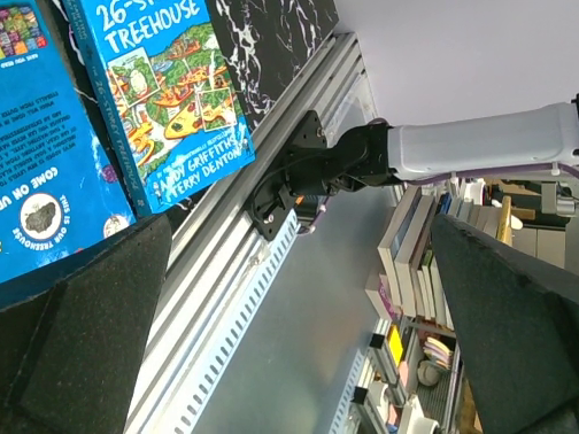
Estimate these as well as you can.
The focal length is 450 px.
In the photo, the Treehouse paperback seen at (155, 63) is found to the left of the gripper.
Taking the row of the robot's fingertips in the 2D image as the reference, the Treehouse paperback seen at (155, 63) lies above it.
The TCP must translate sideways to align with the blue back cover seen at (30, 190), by 0.173 m left.
